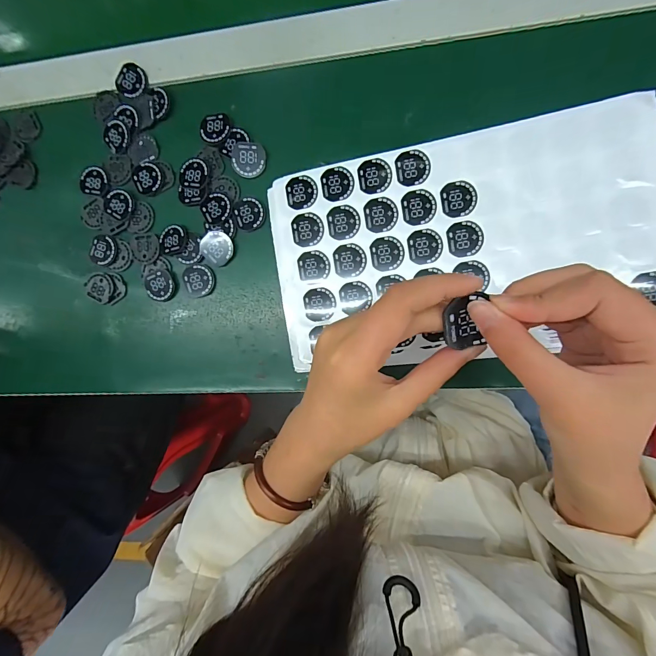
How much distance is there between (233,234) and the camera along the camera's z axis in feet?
1.10

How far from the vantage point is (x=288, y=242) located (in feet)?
1.06

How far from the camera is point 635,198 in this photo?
278 mm

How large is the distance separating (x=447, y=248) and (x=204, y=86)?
27.1cm

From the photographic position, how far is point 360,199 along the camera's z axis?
0.31 meters

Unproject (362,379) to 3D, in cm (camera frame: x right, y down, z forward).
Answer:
(1.7, 2.6, 17.6)

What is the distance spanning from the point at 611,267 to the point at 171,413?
2.143 feet

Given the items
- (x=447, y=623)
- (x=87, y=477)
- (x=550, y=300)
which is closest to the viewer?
(x=550, y=300)

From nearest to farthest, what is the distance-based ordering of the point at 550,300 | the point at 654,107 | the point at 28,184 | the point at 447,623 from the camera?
the point at 550,300
the point at 447,623
the point at 654,107
the point at 28,184

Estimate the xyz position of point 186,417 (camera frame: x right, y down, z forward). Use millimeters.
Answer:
(-297, 188, 749)

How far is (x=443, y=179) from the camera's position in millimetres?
302

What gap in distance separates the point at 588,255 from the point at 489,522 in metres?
0.23

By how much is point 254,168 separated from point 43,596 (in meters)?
0.55

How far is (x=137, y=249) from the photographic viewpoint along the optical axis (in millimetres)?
349

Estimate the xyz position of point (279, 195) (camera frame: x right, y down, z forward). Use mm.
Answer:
(-45, -121, 325)

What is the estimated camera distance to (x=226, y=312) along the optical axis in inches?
13.43

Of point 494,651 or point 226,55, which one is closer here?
point 494,651

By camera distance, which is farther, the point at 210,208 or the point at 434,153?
the point at 210,208

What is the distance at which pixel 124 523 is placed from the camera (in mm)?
618

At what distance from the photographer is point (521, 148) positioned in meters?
0.29

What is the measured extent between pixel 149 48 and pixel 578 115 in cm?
38.4

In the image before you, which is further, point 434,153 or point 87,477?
point 87,477

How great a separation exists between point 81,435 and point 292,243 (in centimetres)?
47.7
